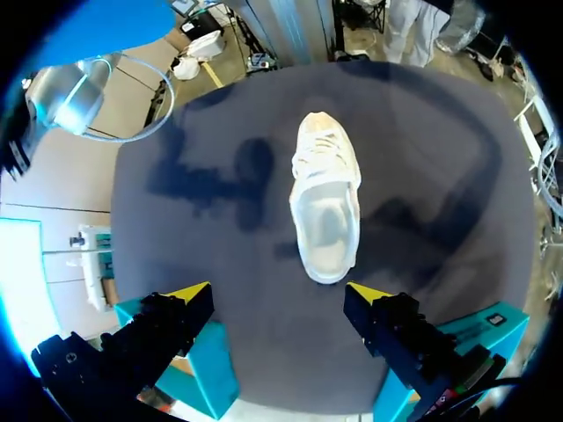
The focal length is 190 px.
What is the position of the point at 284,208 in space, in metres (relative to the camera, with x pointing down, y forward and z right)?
(-0.013, 0.355, 0.009)

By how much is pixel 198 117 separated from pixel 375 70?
0.491 m

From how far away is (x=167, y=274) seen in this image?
17.65 inches

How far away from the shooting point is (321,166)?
0.207 meters

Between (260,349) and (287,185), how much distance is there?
0.380m

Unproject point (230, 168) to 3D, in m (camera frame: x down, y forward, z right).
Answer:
(-0.105, 0.396, -0.111)

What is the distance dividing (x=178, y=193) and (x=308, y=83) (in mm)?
431

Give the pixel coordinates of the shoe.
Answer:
(325,207)

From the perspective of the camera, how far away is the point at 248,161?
0.383 m

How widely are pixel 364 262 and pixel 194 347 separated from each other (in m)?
0.375

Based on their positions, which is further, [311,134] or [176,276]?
[176,276]

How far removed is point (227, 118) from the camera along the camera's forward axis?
0.410m

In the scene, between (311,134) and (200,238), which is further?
(200,238)

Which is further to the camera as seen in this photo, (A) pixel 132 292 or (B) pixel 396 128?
(A) pixel 132 292

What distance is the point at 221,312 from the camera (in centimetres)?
38.9

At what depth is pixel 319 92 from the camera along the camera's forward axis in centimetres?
34.4

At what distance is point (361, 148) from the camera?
0.316m

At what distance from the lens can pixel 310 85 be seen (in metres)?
0.351
